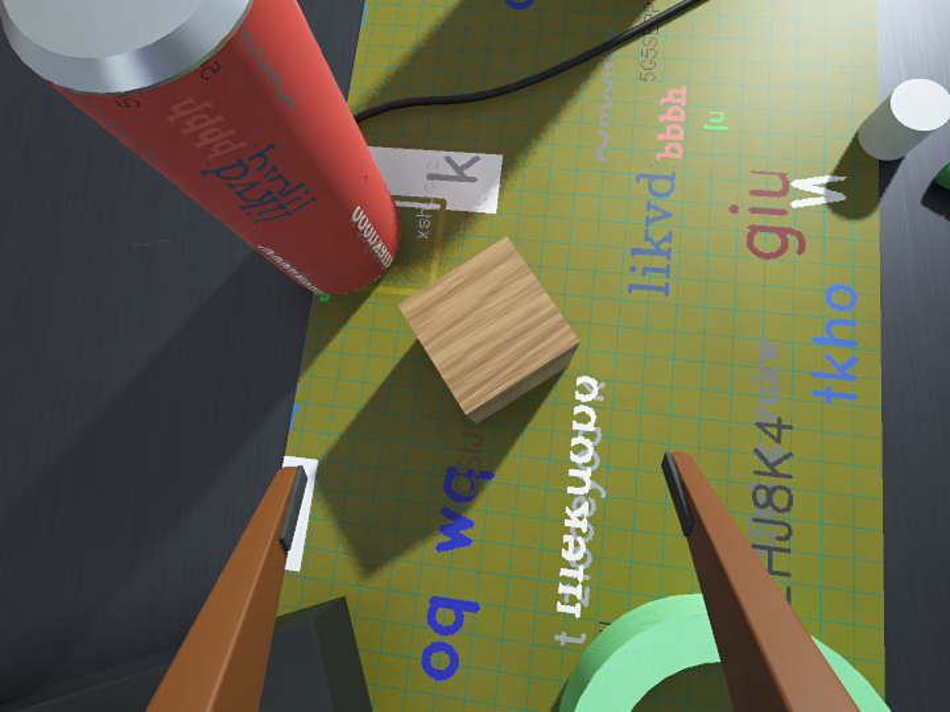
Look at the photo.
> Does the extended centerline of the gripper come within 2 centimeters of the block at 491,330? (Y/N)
Y
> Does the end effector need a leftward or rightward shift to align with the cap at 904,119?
Right
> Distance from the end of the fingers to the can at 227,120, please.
About 9 centimeters
